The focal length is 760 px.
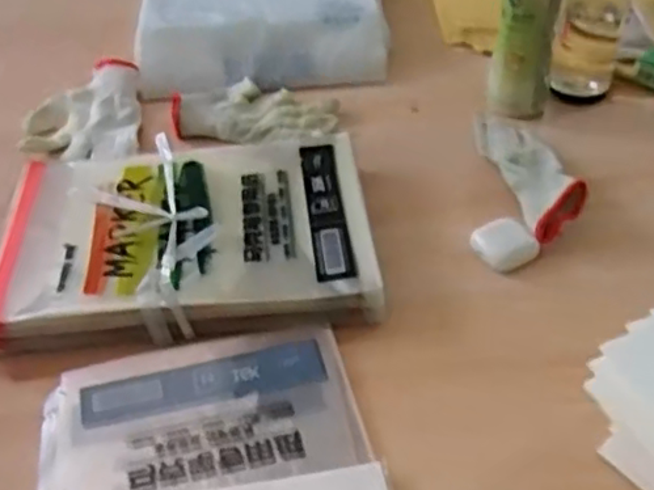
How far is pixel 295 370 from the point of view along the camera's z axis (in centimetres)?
58.5

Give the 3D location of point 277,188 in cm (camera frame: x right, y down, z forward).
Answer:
(-4.7, -5.3, 70.4)

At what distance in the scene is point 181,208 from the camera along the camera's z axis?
0.674m

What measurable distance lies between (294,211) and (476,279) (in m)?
0.169

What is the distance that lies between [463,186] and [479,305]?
152 mm

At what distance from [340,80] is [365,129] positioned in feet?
0.331

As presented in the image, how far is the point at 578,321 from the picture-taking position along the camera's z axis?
0.628 m

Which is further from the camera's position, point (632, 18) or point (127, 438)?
point (632, 18)

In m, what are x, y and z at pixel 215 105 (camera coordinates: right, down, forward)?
(-0.128, -0.160, 0.856)

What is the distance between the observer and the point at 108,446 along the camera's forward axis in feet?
1.778

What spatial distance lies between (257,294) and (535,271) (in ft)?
0.790

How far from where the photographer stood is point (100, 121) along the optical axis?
845 millimetres

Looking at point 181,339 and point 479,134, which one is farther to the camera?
point 479,134

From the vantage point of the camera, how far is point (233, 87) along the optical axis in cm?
87.5

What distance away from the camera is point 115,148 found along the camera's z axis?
81.1 cm

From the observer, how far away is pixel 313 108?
0.842 meters

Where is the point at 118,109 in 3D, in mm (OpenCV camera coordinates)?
(-242, -157, 858)

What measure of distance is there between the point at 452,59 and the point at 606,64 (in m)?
0.174

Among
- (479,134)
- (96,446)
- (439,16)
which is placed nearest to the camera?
(96,446)

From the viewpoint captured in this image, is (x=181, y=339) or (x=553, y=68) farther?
(x=553, y=68)

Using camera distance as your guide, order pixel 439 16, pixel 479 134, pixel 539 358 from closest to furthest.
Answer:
1. pixel 539 358
2. pixel 479 134
3. pixel 439 16

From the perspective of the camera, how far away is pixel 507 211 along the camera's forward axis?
71.3 cm

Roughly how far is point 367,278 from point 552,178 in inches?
8.47
